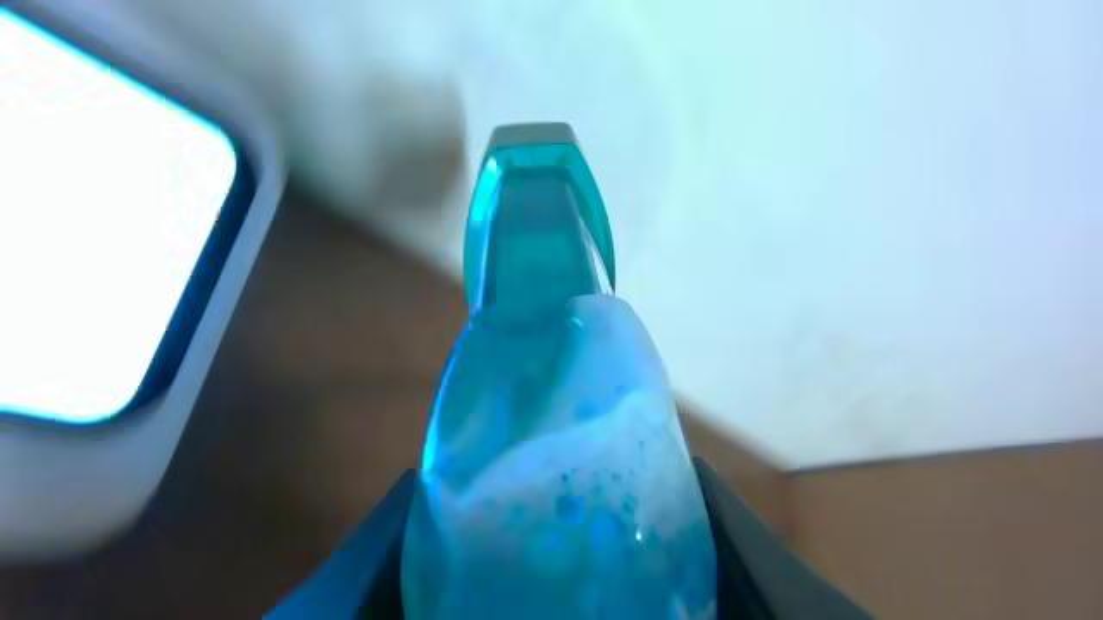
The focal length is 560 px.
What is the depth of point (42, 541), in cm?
12.0
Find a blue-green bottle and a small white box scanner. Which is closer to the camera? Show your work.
Blue-green bottle: at (557, 526), depth: about 6.8 cm
Small white box scanner: at (143, 162), depth: about 13.2 cm
Compare the depths: 6.8 < 13.2
Closer: blue-green bottle
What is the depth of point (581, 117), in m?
0.221
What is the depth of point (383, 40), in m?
0.193
